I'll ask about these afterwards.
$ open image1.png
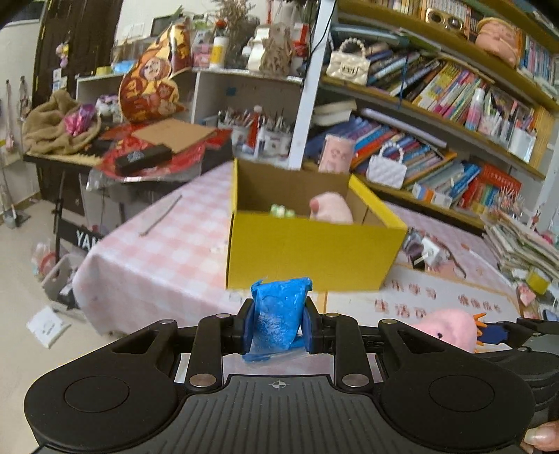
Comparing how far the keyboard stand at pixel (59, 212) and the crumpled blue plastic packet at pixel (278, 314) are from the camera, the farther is the keyboard stand.
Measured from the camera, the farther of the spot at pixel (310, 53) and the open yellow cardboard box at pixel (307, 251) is the spot at pixel (310, 53).
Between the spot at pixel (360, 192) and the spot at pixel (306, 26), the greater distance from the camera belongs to the spot at pixel (306, 26).
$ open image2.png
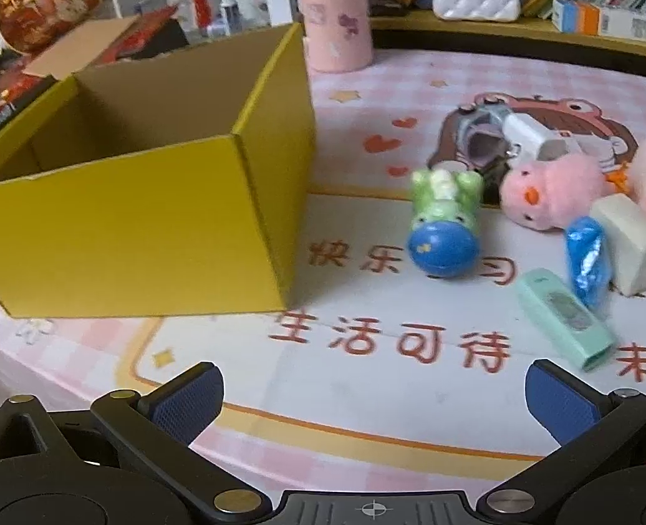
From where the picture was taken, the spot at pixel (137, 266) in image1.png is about 14in away.
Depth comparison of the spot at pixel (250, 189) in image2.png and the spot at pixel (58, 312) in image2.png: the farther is the spot at pixel (58, 312) in image2.png.
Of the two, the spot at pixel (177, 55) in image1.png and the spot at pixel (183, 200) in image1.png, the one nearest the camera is the spot at pixel (183, 200) in image1.png.
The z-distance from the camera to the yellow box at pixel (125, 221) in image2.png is 10in.
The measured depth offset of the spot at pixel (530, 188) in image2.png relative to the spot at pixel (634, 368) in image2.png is 3in.
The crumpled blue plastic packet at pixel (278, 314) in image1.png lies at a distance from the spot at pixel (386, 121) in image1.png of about 32in.
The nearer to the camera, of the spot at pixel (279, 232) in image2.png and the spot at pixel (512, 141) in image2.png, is the spot at pixel (279, 232) in image2.png.
